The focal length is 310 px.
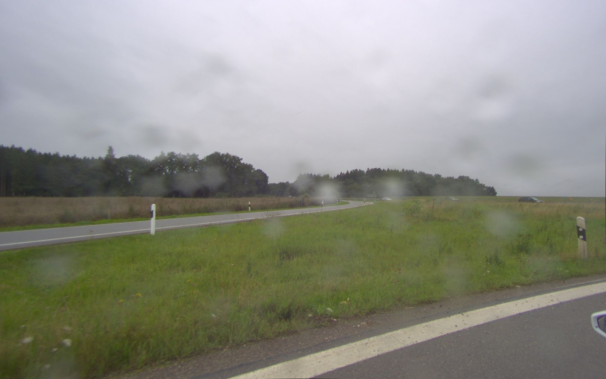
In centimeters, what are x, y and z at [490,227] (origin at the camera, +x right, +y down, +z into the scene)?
(664, 122, 1114)

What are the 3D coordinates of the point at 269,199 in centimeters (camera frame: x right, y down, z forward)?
(-488, 97, 4239)

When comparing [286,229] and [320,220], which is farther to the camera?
[320,220]

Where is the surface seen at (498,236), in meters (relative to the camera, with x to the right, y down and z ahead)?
(6.06, 1.36, 9.75)

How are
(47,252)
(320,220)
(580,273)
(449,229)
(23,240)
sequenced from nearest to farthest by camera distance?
(580,273) → (47,252) → (23,240) → (449,229) → (320,220)

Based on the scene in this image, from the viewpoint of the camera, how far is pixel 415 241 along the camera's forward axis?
9225mm

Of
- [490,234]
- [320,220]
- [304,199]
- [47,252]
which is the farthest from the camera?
[304,199]

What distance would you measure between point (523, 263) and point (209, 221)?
38.6 feet

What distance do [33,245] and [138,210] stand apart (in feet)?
53.9

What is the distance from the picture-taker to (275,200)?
4233 centimetres

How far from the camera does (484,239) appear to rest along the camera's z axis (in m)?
9.32

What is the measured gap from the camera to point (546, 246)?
7.85 m

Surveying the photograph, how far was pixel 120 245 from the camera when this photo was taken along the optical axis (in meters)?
8.39

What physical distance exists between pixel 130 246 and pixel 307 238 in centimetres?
482

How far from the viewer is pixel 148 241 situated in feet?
28.8

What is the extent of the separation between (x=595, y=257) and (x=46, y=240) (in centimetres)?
1330

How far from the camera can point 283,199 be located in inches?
1718

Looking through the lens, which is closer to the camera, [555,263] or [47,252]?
[555,263]

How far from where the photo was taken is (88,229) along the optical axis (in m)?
8.60

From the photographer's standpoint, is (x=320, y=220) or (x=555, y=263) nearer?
(x=555, y=263)

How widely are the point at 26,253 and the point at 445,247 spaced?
10.2m

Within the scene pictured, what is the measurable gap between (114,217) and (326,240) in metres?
17.8

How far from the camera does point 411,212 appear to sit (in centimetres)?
1562
